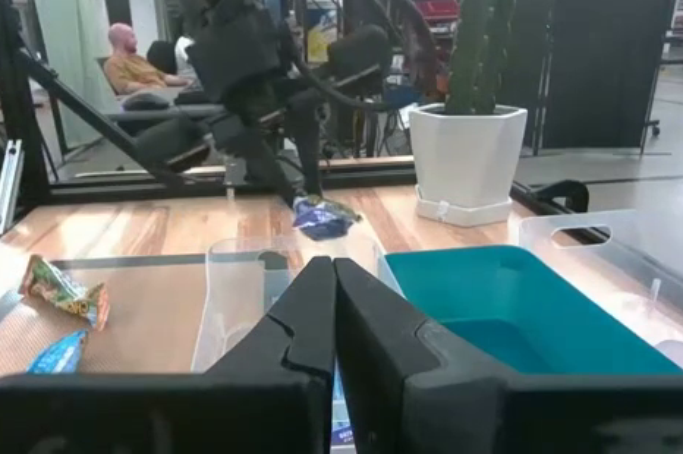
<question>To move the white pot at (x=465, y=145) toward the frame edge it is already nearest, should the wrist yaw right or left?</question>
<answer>left</answer>
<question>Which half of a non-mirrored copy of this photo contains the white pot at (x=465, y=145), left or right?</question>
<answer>right</answer>
